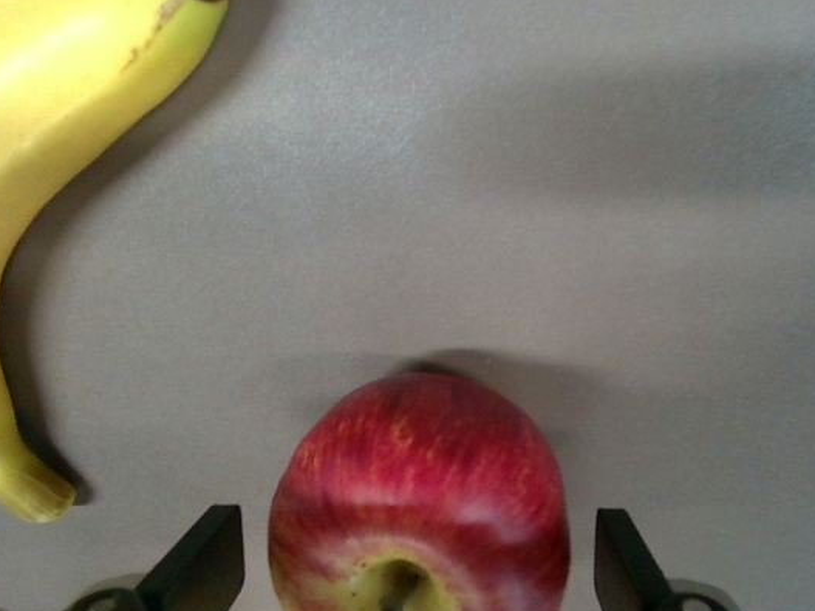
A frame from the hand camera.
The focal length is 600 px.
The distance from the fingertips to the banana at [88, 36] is 147 millimetres.
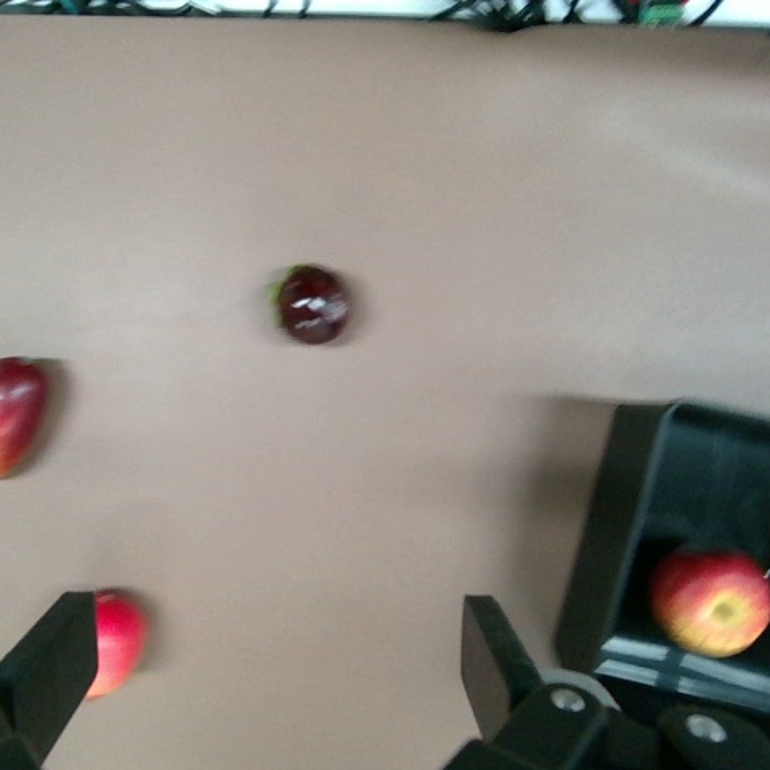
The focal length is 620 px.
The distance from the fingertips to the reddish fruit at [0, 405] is 403 millimetres.
